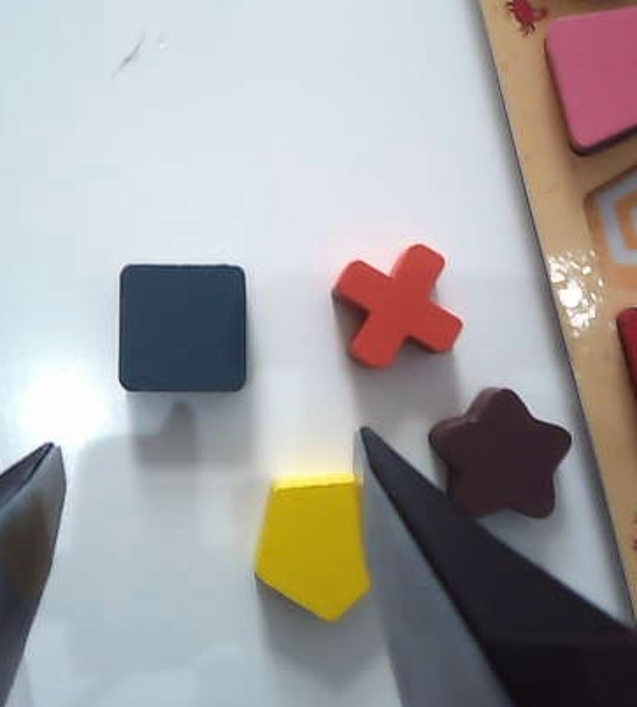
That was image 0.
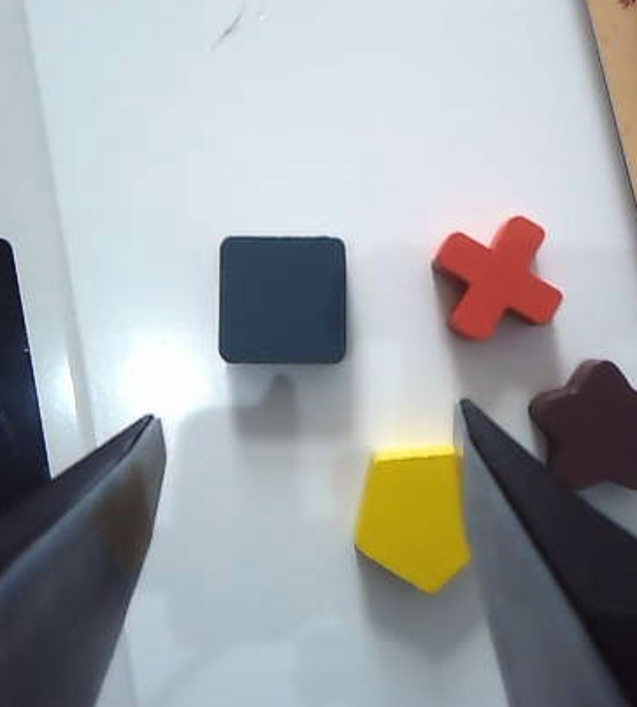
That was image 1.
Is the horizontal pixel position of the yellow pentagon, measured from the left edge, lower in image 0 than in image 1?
yes
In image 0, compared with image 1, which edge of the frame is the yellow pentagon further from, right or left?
right
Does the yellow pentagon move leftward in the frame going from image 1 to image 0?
yes
